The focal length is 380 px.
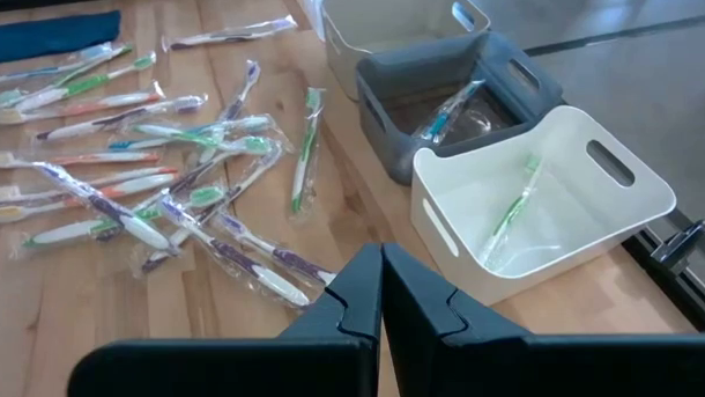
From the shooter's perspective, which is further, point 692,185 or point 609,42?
point 609,42

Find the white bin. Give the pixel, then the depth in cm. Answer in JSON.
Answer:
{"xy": [585, 213], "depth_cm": 38.9}

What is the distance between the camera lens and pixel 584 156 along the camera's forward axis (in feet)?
1.245

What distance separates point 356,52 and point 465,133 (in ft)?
0.531

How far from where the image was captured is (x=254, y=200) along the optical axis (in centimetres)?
39.6

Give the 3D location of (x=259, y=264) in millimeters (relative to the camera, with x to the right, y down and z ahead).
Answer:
(-84, 59, 338)

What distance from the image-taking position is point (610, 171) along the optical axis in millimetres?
363

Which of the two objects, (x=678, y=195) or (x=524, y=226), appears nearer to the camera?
(x=524, y=226)

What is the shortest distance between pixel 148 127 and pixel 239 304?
25.6 centimetres

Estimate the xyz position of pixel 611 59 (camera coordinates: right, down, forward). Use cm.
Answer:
(140.7, -75.1, 201.2)

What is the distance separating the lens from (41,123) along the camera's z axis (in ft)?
1.500

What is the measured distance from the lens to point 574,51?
2.057m

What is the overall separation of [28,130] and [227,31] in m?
0.299

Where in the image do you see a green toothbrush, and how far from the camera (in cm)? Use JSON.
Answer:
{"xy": [514, 215], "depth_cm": 38.0}

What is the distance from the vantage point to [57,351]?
303 millimetres

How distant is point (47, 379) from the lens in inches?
11.45

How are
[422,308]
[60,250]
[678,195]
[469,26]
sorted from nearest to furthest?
[422,308] < [60,250] < [469,26] < [678,195]

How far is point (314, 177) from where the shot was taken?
1.368 feet

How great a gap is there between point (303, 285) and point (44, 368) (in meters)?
0.213

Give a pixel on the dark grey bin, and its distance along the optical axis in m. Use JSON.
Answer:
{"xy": [491, 73], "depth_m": 0.472}
